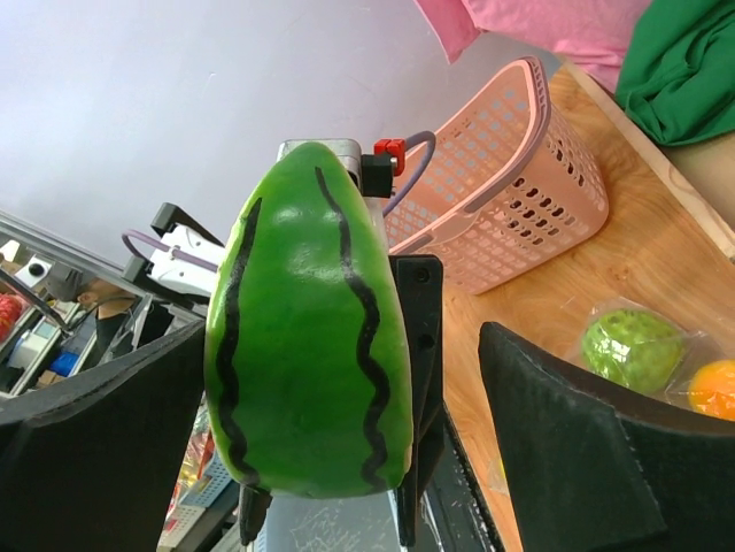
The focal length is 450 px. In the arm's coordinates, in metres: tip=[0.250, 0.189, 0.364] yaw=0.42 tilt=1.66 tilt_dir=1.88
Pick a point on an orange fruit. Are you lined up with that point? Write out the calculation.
Orange fruit: pixel (713, 384)
Spot straight below the gripper: right of the picture
Offset right in the picture ≈ 0.043 m, after correcting for the viewing angle (in raw pixels, the point is left of the landing spot)
Offset up in the picture ≈ 0.089 m
Picture right, in the arm's axes = (cos(yaw), sin(yaw)) = (cos(0.42), sin(0.42)) = (0.913, 0.408)
Picture up, in the arm's axes = (-sin(yaw), cos(yaw)) = (-0.408, 0.913)
Move = offset right × picture right + offset up × picture up = 0.043 × (0.913, 0.408) + 0.089 × (-0.408, 0.913) = (0.003, 0.099) m
Goal = tip + move = (0.250, 0.189) + (0.003, 0.099) = (0.253, 0.288) m
Distance to move = √(0.003² + 0.099²) = 0.099 m
Lined up (within 0.02 m)? 0.099 ≥ 0.02, so no
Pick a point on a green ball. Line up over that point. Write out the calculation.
Green ball: pixel (632, 347)
Spot straight below the gripper: right of the picture
Offset right in the picture ≈ 0.010 m, after correcting for the viewing angle (in raw pixels, the point is left of the landing spot)
Offset up in the picture ≈ 0.135 m
Picture right, in the arm's axes = (cos(yaw), sin(yaw)) = (cos(0.42), sin(0.42)) = (0.913, 0.408)
Picture up, in the arm's axes = (-sin(yaw), cos(yaw)) = (-0.408, 0.913)
Move = offset right × picture right + offset up × picture up = 0.010 × (0.913, 0.408) + 0.135 × (-0.408, 0.913) = (-0.046, 0.127) m
Goal = tip + move = (0.250, 0.189) + (-0.046, 0.127) = (0.204, 0.316) m
Distance to move = √((-0.046)² + 0.127²) = 0.135 m
Lined up before the move (within 0.02 m)? 0.135 ≥ 0.02, so no
